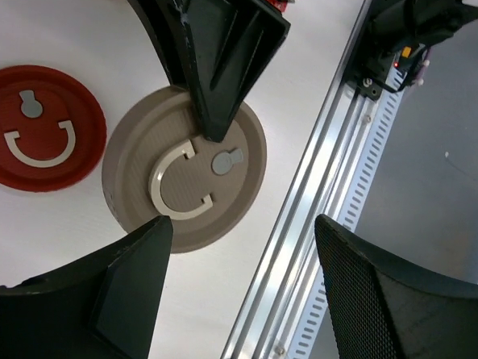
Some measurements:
If a person looks straight into the lens, is the round beige lid seen at (162, 169) on their right side relative to the red lid seen at (42, 135)?
(A) no (B) yes
A
Suppose the picture is shown in a mirror. Does the round beige lid seen at (162, 169) then appear on the left?
(A) yes (B) no
B
If a background remover erased everything farther away than the nearer of the red lid seen at (42, 135) and the round beige lid seen at (162, 169), would the red lid seen at (42, 135) be erased?
(A) no (B) yes
B
If a flash went off at the camera, which object would its light reach first, the round beige lid seen at (162, 169) or the red lid seen at (42, 135)?
(A) the red lid (B) the round beige lid
B
In a 1x2 grid whose cells are indexed by decreasing x, which cell contains the red lid seen at (42, 135), column 0 or column 1?
(A) column 0 (B) column 1
B
